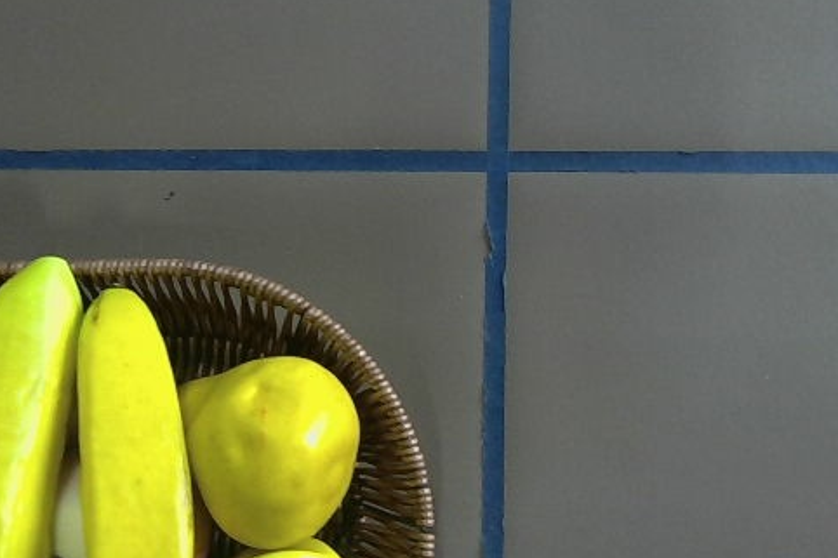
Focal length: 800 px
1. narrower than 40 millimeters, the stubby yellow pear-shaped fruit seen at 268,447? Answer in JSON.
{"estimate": false}
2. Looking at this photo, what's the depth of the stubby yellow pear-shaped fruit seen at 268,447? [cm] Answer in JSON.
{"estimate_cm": 30.1}
